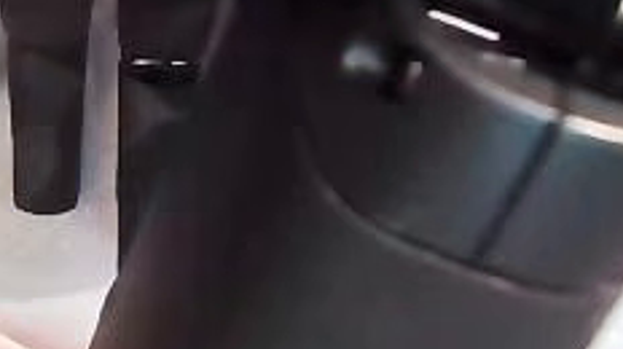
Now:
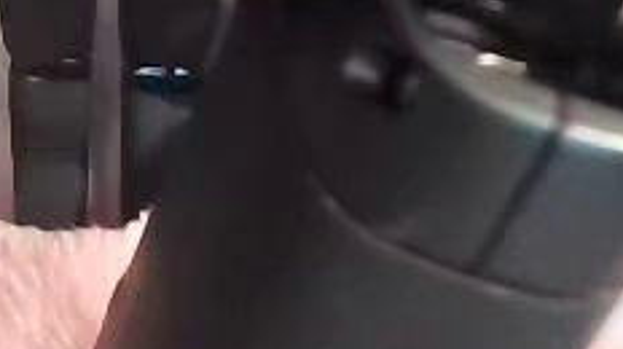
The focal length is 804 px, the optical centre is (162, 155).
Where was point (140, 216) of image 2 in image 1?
on the gripper
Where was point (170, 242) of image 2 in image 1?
on the gripper
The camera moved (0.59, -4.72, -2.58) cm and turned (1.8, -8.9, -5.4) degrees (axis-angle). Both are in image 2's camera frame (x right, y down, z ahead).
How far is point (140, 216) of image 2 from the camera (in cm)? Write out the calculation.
In image 1: it moves with the camera, so can't triangulate
Depth: about 6.7 cm
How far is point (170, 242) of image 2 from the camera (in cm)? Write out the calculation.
In image 1: it moves with the camera, so can't triangulate
Depth: about 7.2 cm
